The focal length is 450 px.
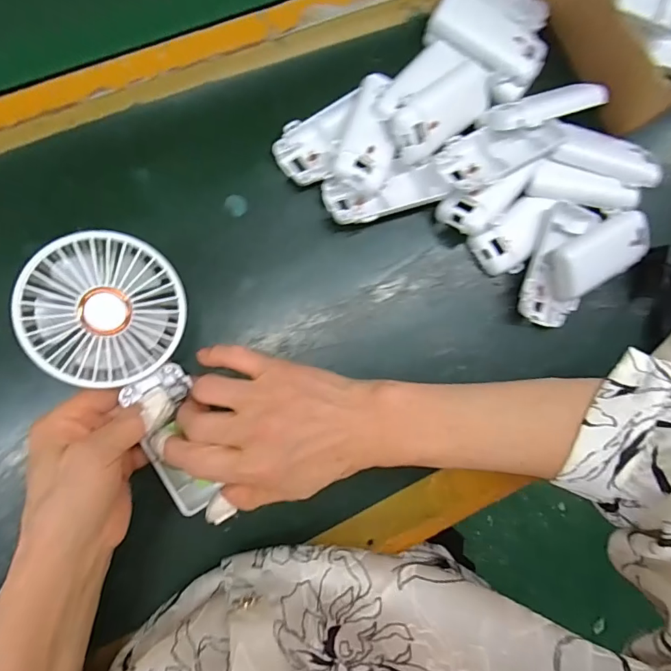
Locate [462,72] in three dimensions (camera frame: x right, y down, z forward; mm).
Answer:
(98, -203, 354)

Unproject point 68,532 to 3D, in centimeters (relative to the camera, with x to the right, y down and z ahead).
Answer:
(-13.8, 10.2, 23.2)

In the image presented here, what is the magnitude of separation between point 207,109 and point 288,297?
0.509 feet

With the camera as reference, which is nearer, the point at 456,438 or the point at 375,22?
the point at 456,438

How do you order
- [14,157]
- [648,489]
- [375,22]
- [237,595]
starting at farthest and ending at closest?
[375,22] → [14,157] → [237,595] → [648,489]

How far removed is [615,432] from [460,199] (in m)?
0.198

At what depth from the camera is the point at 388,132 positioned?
0.340 metres

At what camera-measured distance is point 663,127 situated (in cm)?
45.9

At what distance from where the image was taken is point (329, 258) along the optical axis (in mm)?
359

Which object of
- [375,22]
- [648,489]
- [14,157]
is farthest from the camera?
[375,22]

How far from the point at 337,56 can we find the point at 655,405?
33.5 centimetres

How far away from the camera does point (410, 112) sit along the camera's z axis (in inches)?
13.07

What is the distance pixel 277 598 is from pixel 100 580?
105mm

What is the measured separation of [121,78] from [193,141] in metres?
0.073

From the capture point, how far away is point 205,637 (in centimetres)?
24.8

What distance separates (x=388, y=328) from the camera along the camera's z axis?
35.8 centimetres

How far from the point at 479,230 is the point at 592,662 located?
269 millimetres

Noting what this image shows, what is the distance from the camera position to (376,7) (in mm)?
374

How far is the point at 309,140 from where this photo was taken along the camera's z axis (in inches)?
13.98

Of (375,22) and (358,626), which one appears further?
(375,22)

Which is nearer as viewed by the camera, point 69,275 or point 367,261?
point 69,275

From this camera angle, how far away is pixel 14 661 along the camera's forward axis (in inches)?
8.98

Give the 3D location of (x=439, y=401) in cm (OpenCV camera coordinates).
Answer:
(6.0, 3.8, 26.7)
